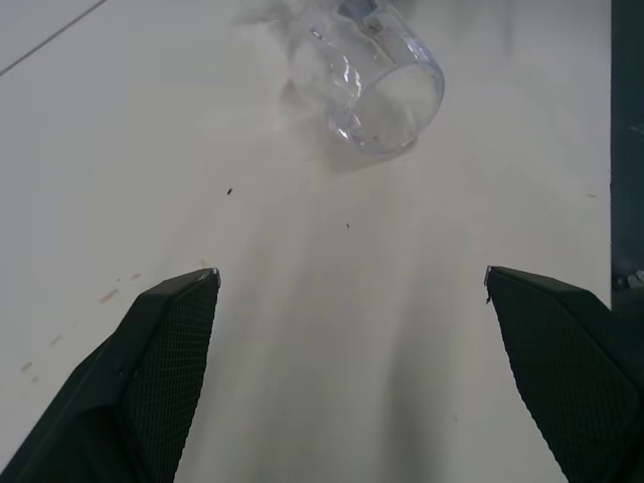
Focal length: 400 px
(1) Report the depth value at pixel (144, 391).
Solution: about 62 mm
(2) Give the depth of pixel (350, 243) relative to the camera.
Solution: about 194 mm
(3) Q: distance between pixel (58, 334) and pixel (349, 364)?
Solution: about 125 mm
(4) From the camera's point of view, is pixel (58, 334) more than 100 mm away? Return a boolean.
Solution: true
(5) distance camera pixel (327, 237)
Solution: about 195 mm
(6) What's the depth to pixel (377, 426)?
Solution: about 148 mm
